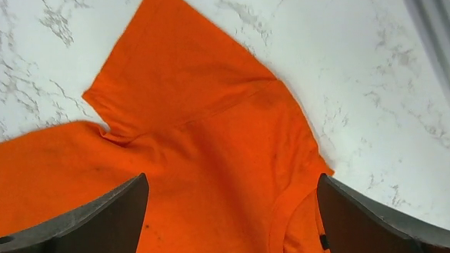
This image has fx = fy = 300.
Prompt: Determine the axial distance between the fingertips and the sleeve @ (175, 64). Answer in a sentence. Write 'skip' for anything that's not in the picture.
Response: In the gripper's forward direction, the gap from the tips to the sleeve @ (175, 64) measures 8.3 inches.

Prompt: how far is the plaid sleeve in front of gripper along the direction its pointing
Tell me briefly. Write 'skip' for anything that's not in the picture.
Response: skip

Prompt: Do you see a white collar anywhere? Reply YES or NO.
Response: NO

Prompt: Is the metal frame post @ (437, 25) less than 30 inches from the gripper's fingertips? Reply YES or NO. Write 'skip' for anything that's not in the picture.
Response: YES

